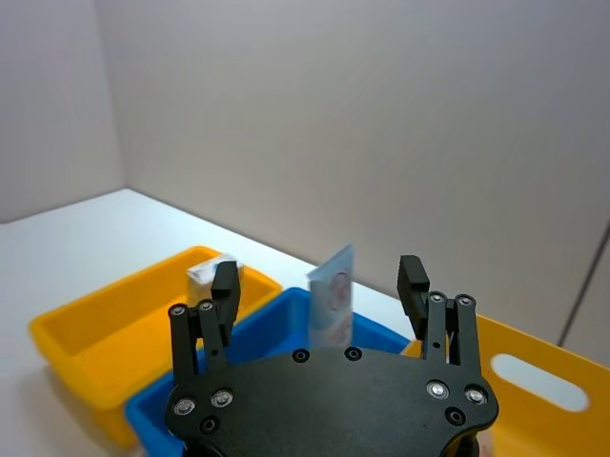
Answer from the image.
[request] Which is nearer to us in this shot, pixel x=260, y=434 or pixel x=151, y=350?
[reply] pixel x=260, y=434
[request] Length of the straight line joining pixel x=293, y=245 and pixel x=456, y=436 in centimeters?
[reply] 58.2
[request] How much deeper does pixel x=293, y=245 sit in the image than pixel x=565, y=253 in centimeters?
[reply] 25.5
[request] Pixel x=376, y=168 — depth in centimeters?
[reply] 51.3
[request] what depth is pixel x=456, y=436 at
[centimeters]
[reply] 9.1
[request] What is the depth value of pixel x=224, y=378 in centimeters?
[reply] 11.3
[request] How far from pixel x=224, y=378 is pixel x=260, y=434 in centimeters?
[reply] 2.4
